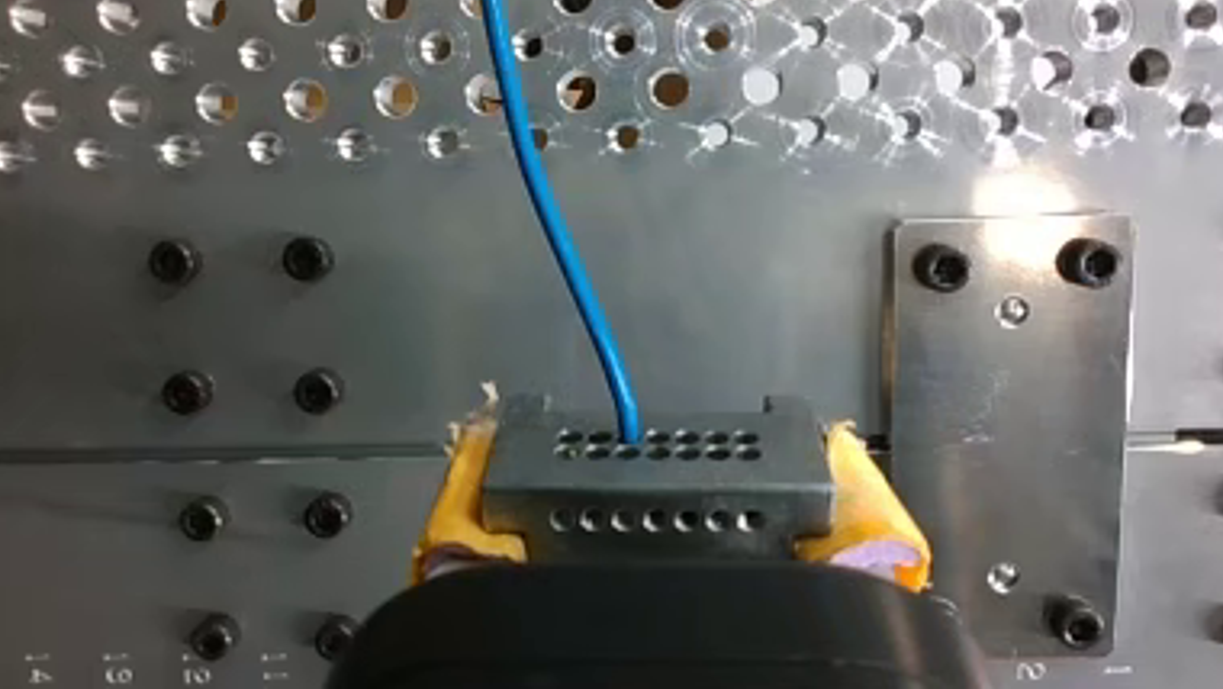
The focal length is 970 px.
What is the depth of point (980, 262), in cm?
20.8
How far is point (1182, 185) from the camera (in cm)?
20.7
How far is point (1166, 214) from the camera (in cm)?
20.8
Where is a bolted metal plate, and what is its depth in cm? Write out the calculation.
Location: (1008, 358)
Endpoints: (892, 427), (1124, 439)
Span in pixels = sqrt((1124 - 892)**2 + (439 - 427)**2) = 232 px
True span ~ 5.0 cm
Depth = focal length * true span / span in pixels = 970 * 5.0 / 232 = 20.9 cm
